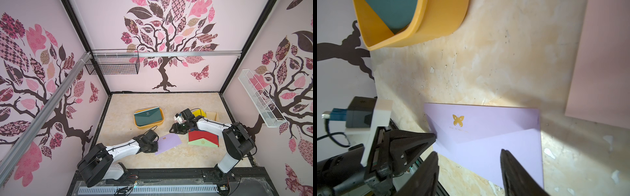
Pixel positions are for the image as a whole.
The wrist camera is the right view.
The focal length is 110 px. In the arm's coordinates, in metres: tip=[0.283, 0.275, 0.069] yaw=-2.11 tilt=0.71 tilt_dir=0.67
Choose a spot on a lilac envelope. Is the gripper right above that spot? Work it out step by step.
Lilac envelope: pixel (486, 135)
Going straight down, the gripper lands at: (499, 128)
Offset right in the image ≈ -0.019 m
Offset up in the image ≈ -0.017 m
Image right, in the arm's axes = (cos(yaw), sin(yaw)) = (cos(-2.11), sin(-2.11)) = (-0.513, -0.858)
Image up, in the arm's axes = (-sin(yaw), cos(yaw)) = (0.858, -0.513)
Move = offset right × image right + offset up × image up = -0.019 × (-0.513, -0.858) + (-0.017) × (0.858, -0.513) = (-0.005, 0.025) m
Target = tip + move = (0.283, 0.275) + (-0.005, 0.025) = (0.278, 0.300) m
Length of the move = √((-0.005)² + 0.025²) = 0.025 m
Lined up (within 0.02 m)? 0.025 ≥ 0.02, so no
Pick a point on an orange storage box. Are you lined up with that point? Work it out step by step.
Orange storage box: pixel (435, 22)
Going straight down, the gripper lands at: (499, 128)
Offset right in the image ≈ -0.055 m
Offset up in the image ≈ 0.112 m
Image right, in the arm's axes = (cos(yaw), sin(yaw)) = (cos(-2.11), sin(-2.11)) = (-0.513, -0.858)
Image up, in the arm's axes = (-sin(yaw), cos(yaw)) = (0.858, -0.513)
Move = offset right × image right + offset up × image up = -0.055 × (-0.513, -0.858) + 0.112 × (0.858, -0.513) = (0.124, -0.010) m
Target = tip + move = (0.283, 0.275) + (0.124, -0.010) = (0.407, 0.265) m
Length of the move = √(0.124² + (-0.010)²) = 0.124 m
Lined up (within 0.02 m)? 0.124 ≥ 0.02, so no
